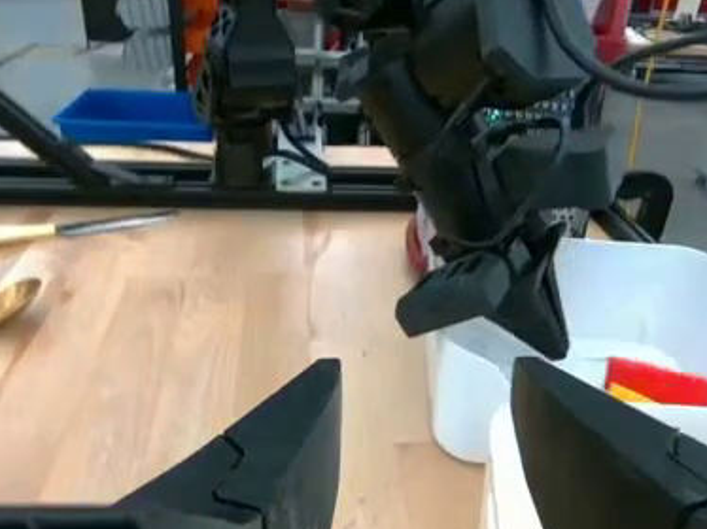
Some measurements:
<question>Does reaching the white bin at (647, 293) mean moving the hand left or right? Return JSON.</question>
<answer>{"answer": "right"}</answer>
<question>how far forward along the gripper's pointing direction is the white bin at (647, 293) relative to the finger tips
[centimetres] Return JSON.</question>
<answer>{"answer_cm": 32.1}</answer>
